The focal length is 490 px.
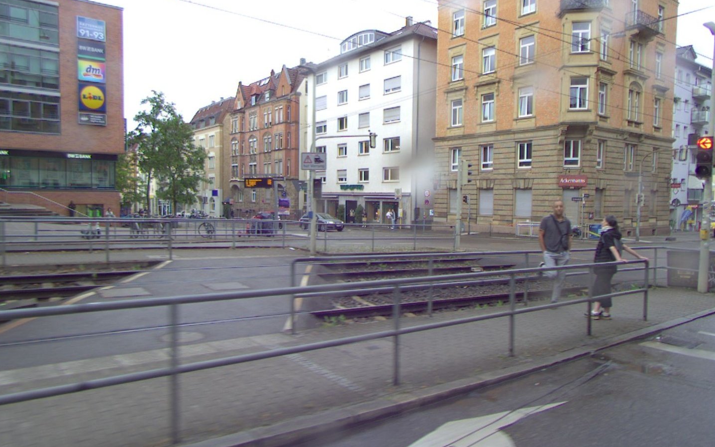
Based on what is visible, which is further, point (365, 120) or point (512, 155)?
point (365, 120)

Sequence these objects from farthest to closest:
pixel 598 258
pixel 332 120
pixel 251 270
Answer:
1. pixel 332 120
2. pixel 251 270
3. pixel 598 258

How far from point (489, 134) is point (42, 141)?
34.1 m

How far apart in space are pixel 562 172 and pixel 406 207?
49.2 feet

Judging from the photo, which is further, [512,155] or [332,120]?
[332,120]

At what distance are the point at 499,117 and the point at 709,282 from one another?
94.1ft

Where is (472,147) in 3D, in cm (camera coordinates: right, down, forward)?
(924, -593, 4038)

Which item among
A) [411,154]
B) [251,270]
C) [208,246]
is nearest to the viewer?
[251,270]

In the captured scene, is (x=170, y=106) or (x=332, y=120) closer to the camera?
(x=170, y=106)

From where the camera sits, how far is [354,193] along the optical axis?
52.2 m

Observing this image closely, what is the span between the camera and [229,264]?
11.4 m

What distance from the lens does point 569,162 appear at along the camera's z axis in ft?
116

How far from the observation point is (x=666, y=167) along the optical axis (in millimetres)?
53492

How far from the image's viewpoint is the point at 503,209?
38.3 meters

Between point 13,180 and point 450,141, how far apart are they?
114ft

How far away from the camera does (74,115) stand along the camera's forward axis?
36248 mm

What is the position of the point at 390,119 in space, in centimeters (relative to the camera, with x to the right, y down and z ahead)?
(310, -970, 4771)

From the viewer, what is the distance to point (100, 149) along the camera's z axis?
128ft

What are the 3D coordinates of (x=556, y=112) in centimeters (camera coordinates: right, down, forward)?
(1361, -732, 3474)

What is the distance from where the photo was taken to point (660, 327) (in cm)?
737

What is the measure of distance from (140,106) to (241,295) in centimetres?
4446

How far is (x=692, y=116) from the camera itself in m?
55.4

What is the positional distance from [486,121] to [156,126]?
30984 mm
